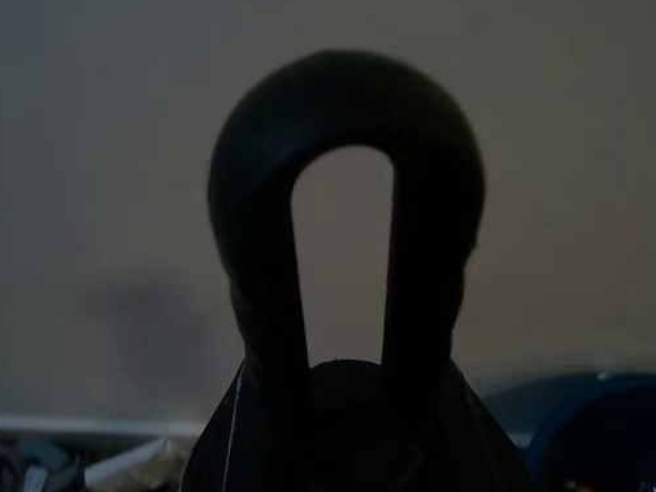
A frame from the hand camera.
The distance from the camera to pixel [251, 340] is 6.4 centimetres.
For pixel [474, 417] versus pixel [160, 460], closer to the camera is pixel [474, 417].
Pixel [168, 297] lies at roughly 40.1 centimetres from the camera.
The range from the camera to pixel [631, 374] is 46.2 centimetres.
